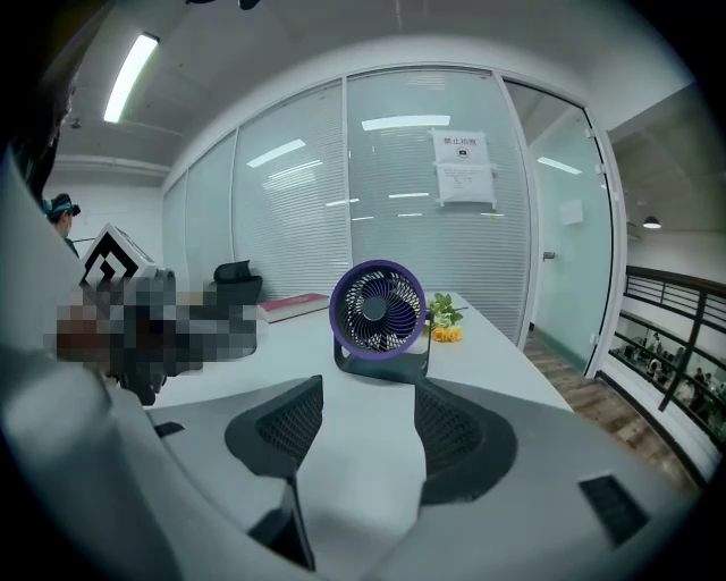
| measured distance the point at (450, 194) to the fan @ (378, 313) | 0.96 meters |
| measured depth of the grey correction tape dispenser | not in view |
